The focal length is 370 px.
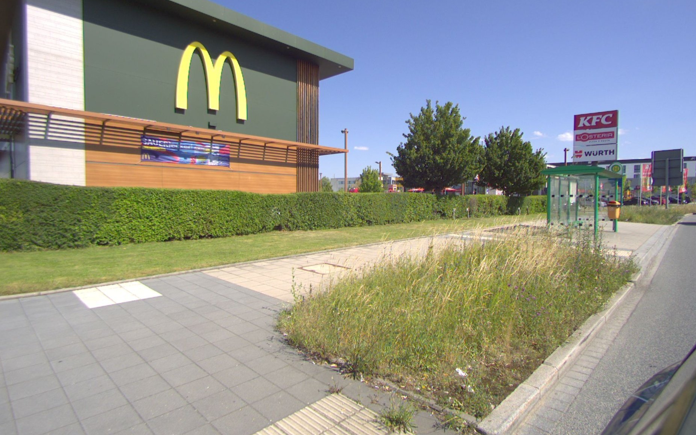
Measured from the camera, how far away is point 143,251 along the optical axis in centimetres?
871

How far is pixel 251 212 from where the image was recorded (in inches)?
476

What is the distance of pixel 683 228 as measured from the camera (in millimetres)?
19753

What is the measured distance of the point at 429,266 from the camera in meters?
6.80

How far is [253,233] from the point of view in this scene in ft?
40.5

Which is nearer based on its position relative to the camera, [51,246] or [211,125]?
[51,246]

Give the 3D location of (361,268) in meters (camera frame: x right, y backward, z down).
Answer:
(0.27, -7.39, 0.96)

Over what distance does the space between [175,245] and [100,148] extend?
24.4 ft

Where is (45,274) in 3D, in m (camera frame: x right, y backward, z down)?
(-4.93, -6.05, 0.90)

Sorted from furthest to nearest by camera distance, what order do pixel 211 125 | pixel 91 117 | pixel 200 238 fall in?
pixel 211 125, pixel 91 117, pixel 200 238

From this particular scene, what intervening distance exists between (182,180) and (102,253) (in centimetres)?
862

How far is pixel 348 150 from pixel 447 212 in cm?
672

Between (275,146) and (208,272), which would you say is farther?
(275,146)

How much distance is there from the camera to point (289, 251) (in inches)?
353

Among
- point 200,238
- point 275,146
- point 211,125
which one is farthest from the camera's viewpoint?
point 275,146

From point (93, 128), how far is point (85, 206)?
6.66 meters

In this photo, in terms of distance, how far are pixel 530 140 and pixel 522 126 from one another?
200 centimetres

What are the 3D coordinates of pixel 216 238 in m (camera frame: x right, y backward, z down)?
(-3.96, -11.17, 0.59)

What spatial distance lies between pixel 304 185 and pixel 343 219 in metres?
6.77

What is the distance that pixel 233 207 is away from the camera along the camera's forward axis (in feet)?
38.1

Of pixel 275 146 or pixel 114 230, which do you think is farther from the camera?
pixel 275 146

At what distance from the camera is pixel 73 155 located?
13.5m

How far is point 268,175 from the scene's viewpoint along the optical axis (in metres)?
19.5
